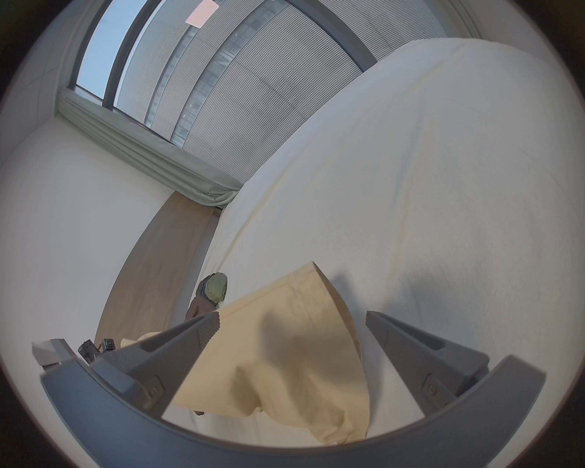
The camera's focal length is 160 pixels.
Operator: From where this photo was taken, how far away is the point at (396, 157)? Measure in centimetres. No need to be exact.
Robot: approx. 21 centimetres
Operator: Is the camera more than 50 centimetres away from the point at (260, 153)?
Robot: yes
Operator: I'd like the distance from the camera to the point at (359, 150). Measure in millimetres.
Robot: approx. 294 millimetres
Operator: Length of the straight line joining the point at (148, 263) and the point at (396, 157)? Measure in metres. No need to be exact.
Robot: approx. 1.25 metres
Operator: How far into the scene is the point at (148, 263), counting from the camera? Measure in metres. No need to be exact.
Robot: approx. 0.78 metres
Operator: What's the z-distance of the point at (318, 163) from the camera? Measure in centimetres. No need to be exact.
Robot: approx. 40 centimetres
